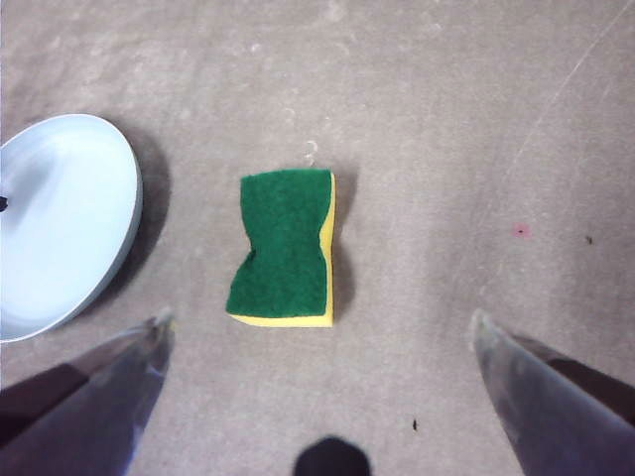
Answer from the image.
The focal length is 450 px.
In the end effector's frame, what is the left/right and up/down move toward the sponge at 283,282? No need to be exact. You'd move 1 in left and 2 in down.
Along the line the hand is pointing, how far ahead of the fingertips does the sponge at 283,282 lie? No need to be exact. That'd be 5 in.
